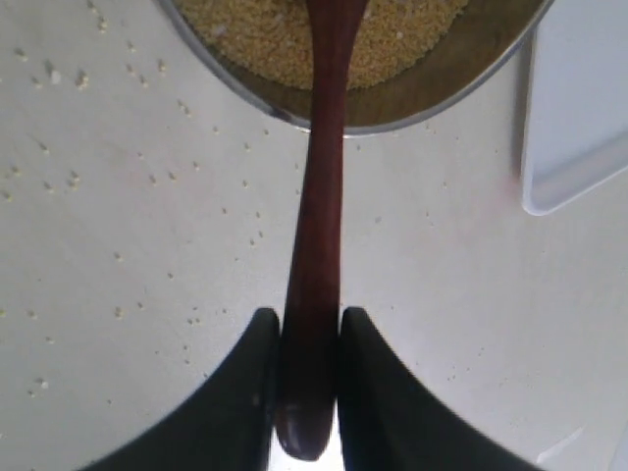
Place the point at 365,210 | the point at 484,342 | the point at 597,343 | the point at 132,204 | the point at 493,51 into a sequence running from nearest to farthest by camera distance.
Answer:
the point at 493,51, the point at 132,204, the point at 365,210, the point at 484,342, the point at 597,343

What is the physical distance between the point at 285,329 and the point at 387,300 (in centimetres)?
21.5

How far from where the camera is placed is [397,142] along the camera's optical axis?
0.812ft

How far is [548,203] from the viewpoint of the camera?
327mm

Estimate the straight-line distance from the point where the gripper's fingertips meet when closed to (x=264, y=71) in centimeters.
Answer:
8.0

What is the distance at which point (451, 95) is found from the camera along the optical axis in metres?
0.158

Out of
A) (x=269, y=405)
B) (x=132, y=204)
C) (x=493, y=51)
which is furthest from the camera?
(x=132, y=204)

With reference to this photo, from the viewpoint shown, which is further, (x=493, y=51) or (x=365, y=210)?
(x=365, y=210)

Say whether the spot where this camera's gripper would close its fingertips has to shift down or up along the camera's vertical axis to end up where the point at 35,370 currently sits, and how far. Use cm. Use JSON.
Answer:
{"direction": "down", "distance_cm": 3.6}

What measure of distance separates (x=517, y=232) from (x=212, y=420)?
12.47 inches

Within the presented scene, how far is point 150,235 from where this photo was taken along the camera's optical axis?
0.678 feet

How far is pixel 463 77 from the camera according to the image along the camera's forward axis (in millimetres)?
161

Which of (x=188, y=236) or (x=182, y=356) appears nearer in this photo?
(x=188, y=236)

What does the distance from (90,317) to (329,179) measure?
15.2 cm

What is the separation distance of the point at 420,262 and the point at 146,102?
7.72 inches

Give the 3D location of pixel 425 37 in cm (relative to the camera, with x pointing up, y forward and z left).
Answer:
(6.1, 16.7, -3.9)

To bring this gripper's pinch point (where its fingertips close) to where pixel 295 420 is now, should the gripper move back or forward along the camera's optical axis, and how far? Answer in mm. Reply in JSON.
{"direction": "back", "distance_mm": 18}

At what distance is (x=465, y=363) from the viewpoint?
40.7cm

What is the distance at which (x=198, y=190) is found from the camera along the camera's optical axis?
0.207 meters

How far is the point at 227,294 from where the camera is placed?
24.4 cm

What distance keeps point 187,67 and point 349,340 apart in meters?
0.125

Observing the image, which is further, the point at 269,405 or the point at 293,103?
the point at 293,103

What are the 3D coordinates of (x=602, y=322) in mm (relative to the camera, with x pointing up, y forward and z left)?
(-111, 506, -301)

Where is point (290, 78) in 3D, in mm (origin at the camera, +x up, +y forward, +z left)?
(42, 150, 7)

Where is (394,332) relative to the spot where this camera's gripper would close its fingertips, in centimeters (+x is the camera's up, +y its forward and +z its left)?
(-4.9, 21.3, -5.7)

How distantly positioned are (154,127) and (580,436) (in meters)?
0.747

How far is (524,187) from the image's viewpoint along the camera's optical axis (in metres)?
0.304
